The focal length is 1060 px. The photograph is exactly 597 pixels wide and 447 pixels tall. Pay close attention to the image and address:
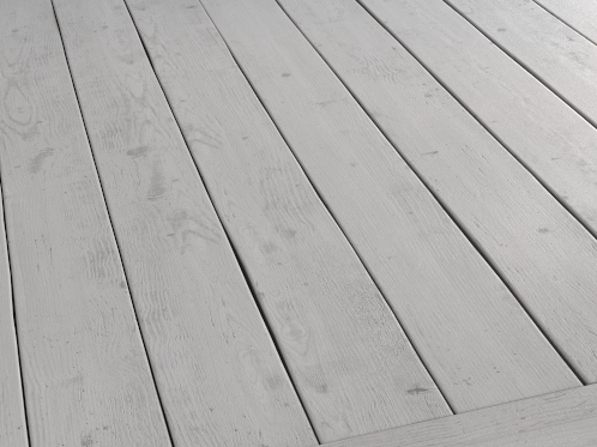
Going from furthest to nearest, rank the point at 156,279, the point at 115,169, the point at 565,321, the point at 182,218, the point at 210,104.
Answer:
the point at 210,104
the point at 115,169
the point at 182,218
the point at 156,279
the point at 565,321

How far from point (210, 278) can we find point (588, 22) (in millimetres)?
1156

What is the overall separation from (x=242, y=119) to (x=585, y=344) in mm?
817

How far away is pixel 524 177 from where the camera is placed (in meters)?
1.80

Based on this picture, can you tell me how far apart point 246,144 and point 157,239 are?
323mm

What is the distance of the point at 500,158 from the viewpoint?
186cm

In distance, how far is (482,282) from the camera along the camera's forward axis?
5.16 feet

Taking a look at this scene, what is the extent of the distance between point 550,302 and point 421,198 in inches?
12.3

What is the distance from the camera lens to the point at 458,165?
184 centimetres

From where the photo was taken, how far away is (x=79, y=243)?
1686mm

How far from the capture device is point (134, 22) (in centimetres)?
244

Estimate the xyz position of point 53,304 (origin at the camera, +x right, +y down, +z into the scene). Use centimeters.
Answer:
(-36, 12, 155)

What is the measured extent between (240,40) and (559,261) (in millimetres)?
991

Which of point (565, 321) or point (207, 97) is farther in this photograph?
point (207, 97)

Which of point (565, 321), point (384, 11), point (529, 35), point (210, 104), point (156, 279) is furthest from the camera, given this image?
point (384, 11)

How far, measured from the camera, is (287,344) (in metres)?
1.47

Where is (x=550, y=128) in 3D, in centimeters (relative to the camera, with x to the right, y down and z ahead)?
(44, -17, 194)

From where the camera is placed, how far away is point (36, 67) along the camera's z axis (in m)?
2.25

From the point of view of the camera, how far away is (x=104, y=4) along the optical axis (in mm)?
2539

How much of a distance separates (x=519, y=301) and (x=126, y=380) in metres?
0.56

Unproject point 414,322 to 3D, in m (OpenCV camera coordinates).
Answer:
(0.16, 0.14, 1.50)

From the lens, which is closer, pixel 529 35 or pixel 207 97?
pixel 207 97
